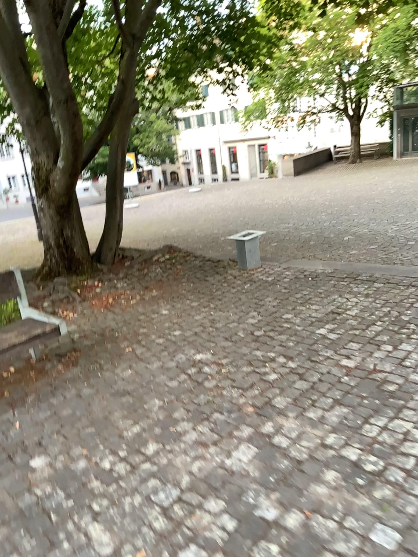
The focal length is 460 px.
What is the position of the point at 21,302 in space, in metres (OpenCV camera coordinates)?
(-1.42, 0.19, 3.49)

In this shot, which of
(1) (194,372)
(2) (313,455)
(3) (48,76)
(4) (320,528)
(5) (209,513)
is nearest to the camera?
(4) (320,528)

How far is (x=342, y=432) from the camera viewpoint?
2283mm

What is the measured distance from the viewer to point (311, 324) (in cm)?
366

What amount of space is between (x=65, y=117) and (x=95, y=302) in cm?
187

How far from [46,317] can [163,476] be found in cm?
154

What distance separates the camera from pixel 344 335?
3.38 m

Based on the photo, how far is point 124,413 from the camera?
8.95ft

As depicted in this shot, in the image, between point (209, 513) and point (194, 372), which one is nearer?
point (209, 513)

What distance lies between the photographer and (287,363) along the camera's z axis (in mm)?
3068

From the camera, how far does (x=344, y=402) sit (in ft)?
8.30

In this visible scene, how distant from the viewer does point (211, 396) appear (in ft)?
9.16

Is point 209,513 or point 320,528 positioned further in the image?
point 209,513

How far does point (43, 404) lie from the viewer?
9.66 feet

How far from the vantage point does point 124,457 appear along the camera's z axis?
2.32 metres

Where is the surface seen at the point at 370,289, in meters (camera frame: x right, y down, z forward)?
(1.48, 0.12, 4.28)

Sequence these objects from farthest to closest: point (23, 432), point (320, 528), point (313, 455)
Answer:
point (23, 432) > point (313, 455) > point (320, 528)

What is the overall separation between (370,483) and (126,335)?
244cm

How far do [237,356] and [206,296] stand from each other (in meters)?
1.48

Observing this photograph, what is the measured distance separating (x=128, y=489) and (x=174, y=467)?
0.23 meters

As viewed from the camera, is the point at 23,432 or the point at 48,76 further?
the point at 48,76

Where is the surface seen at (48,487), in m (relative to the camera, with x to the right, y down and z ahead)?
(-0.76, 0.99, 2.18)

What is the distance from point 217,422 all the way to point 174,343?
3.93 feet
